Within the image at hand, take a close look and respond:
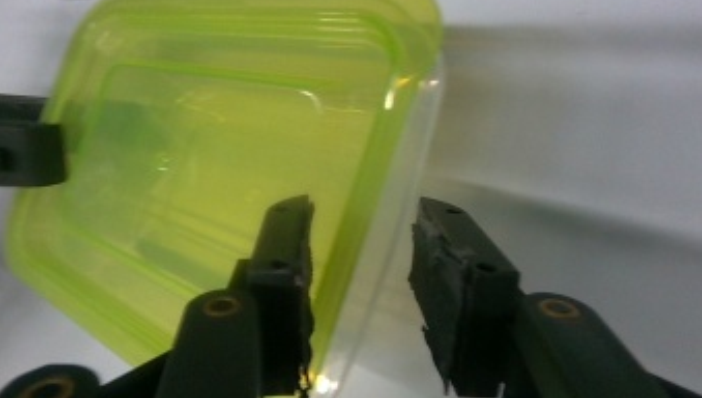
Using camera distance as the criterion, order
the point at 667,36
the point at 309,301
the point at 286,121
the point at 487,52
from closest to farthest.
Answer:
the point at 309,301 < the point at 667,36 < the point at 487,52 < the point at 286,121

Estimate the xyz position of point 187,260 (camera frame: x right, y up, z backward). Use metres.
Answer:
(-0.068, -0.025, -0.182)

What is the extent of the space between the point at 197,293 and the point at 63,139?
0.077 m

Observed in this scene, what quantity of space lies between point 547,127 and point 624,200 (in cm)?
2.8

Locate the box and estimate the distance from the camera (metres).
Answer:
[193,154], 0.189 metres

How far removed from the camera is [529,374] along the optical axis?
6.8 cm

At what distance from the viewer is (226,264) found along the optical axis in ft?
0.564

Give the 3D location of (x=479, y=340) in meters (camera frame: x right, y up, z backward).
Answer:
(0.021, -0.024, -0.076)

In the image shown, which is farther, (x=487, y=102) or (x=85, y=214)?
(x=85, y=214)

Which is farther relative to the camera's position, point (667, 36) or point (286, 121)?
point (286, 121)

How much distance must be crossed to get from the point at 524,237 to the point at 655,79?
53mm

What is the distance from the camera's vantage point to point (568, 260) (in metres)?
0.123

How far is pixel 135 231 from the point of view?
0.197m

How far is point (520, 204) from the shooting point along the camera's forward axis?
0.132 m

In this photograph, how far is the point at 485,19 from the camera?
151 millimetres

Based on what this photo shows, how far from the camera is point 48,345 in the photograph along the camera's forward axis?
0.215 metres

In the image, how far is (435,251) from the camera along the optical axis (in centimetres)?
8.8

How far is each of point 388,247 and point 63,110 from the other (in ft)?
0.450
